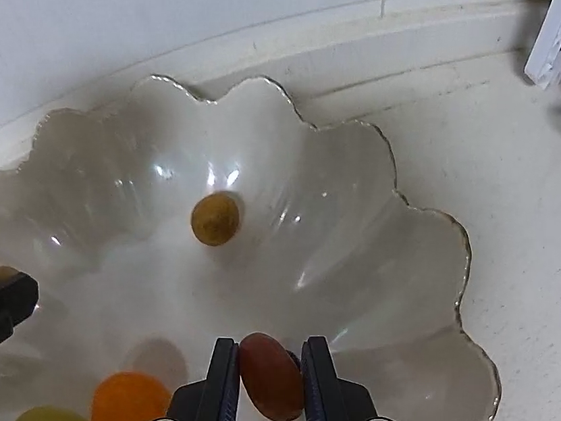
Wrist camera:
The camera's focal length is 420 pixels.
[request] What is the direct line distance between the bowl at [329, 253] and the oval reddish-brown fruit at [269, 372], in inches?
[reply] 4.1 inches
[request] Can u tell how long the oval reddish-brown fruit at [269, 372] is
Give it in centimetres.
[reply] close to 2.8 centimetres
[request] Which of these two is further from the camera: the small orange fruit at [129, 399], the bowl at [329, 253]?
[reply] My answer is the bowl.
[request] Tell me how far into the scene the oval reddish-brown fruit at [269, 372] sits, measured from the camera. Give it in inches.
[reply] Roughly 4.3 inches from the viewpoint.
